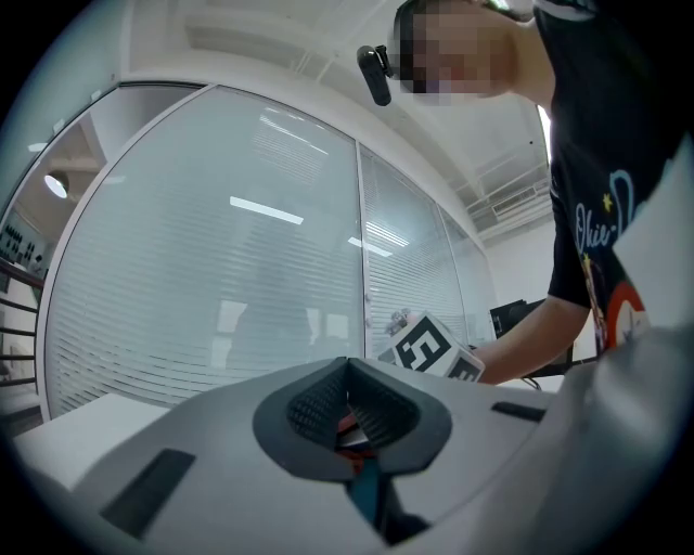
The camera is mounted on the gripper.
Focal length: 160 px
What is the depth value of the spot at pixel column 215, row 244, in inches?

roughly 15.9 inches

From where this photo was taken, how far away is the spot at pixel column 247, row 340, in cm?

roughly 38.4 centimetres

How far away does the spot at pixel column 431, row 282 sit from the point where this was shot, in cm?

roughly 102.8 centimetres

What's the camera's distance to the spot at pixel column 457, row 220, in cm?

roughly 208.1 centimetres

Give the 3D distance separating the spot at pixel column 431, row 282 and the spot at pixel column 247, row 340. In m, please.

roughly 1.053 metres

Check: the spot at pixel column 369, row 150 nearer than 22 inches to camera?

no

